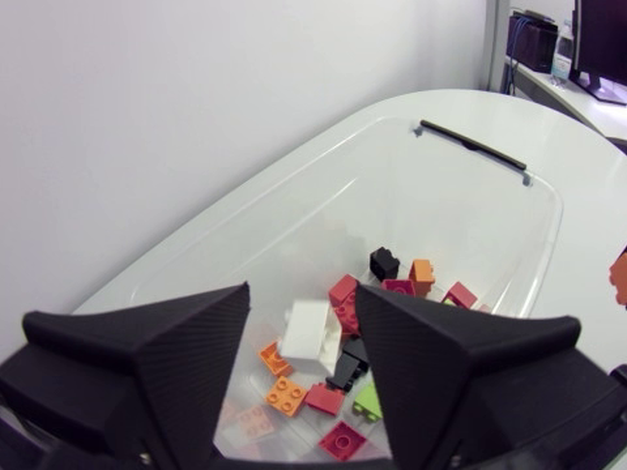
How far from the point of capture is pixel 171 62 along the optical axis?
31.9 centimetres

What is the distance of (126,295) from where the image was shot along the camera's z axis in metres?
0.369

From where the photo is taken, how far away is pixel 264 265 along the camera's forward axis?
0.231m

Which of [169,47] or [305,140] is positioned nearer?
[169,47]

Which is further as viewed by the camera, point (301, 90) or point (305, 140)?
point (305, 140)

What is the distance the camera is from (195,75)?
1.168 ft

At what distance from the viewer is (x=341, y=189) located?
258 mm

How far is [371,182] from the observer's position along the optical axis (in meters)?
0.283

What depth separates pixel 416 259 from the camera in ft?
1.118

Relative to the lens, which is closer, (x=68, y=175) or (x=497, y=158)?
(x=497, y=158)

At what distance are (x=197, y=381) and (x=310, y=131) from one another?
0.578 metres

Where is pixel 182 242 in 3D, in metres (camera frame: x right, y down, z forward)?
(-0.204, 0.014, 0.430)

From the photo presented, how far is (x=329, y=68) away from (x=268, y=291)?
1.588 ft

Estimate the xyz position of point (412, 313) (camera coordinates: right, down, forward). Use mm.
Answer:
(24, 19, 67)

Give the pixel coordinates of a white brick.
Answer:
[312,330]

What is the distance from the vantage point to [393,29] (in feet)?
1.973

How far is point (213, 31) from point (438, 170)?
1.172 ft

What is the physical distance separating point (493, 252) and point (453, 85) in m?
1.039
